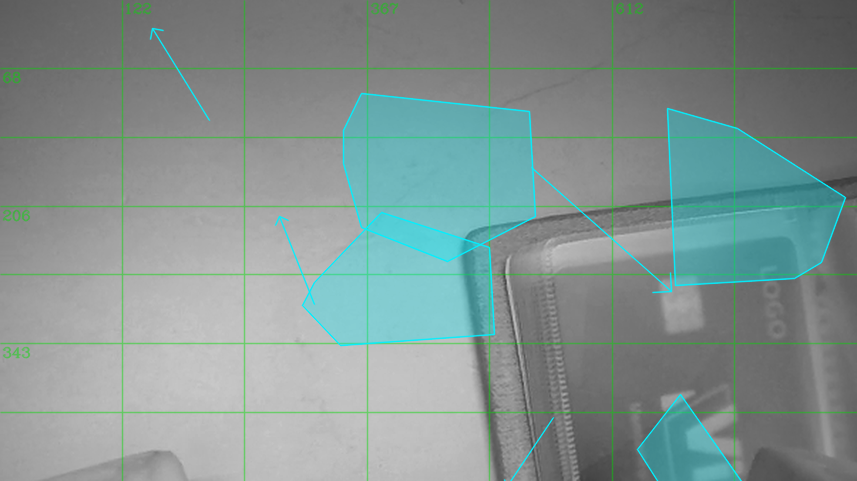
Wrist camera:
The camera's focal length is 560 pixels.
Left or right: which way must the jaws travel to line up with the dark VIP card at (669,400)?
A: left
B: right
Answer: B
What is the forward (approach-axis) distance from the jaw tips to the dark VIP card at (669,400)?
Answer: 2.0cm
